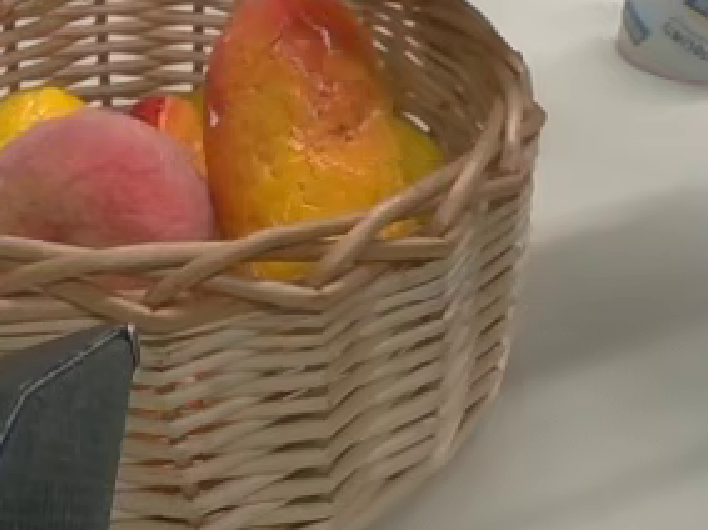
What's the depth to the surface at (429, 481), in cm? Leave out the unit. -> 28.1
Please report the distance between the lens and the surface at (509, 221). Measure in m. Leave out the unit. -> 0.252
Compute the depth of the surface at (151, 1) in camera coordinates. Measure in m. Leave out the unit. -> 0.354
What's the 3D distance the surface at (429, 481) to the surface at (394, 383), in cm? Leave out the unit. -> 4.8
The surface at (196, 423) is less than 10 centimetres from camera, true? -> No.
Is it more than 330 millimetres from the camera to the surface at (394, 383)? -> No.
